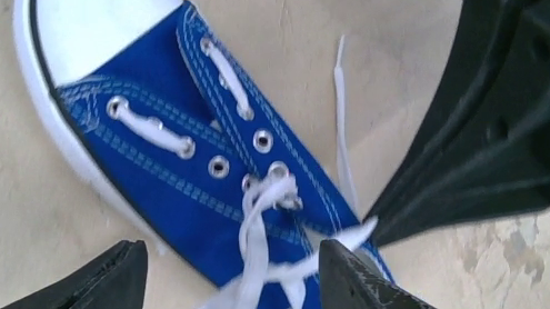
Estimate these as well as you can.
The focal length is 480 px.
The gap between the jaw tips and the blue sneaker at pixel (x=171, y=135) is about 8.0 centimeters.
